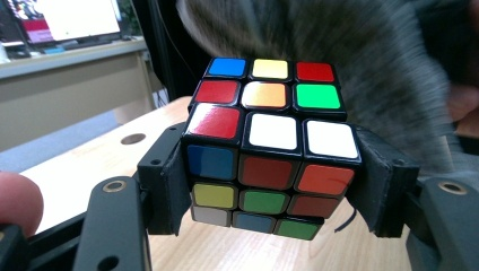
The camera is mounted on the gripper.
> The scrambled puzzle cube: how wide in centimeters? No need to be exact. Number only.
6
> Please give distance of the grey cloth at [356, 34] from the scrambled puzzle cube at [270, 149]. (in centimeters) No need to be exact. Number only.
8
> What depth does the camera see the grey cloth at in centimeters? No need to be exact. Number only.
12
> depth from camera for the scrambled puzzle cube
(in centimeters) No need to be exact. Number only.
8
